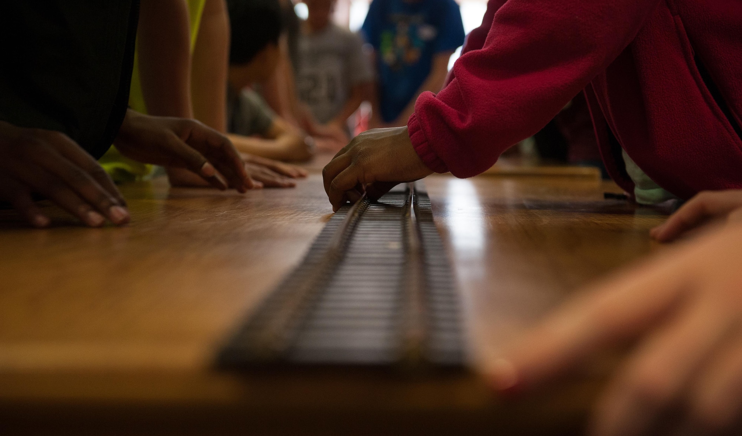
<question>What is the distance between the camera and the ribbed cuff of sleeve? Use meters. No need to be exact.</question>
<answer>0.74 m</answer>
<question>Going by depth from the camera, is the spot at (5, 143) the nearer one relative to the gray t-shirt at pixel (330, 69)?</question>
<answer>Yes</answer>
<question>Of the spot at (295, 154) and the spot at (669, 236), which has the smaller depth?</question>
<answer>The spot at (669, 236)</answer>
